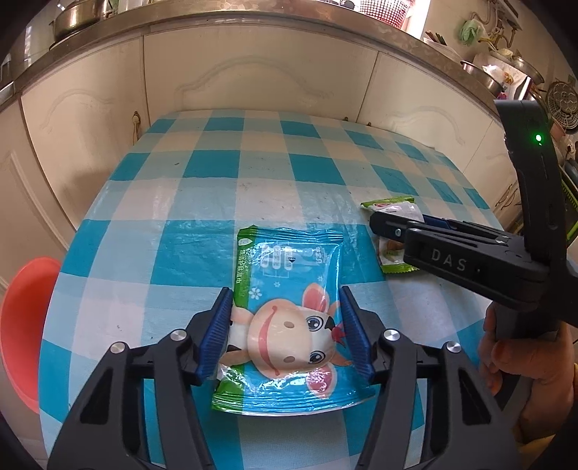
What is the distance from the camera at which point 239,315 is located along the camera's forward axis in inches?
4.28

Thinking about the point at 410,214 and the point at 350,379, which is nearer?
the point at 350,379

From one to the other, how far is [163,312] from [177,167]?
0.503ft

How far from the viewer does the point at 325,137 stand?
30.2 centimetres

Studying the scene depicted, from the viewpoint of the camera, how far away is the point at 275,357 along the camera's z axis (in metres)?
0.094

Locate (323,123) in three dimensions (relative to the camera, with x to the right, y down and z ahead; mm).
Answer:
(65, -194, 342)

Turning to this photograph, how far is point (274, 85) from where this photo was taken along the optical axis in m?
0.314

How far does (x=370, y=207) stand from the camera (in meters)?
0.188

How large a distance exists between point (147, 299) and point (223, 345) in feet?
0.209

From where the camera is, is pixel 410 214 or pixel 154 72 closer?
pixel 410 214

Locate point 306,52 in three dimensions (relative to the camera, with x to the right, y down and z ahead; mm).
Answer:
(35, -299, 267)

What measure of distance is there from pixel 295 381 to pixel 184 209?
148 millimetres

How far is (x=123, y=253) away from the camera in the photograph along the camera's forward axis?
13.0cm

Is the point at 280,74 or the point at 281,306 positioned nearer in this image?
the point at 281,306

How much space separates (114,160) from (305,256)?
0.490m

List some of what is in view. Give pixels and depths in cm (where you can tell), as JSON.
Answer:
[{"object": "checked table", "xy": [252, 174], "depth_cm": 21.1}, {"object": "snack packet", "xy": [393, 207], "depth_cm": 17.3}, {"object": "orange-red basin", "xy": [25, 325]}]

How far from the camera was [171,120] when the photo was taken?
0.283 m

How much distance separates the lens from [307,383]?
89mm
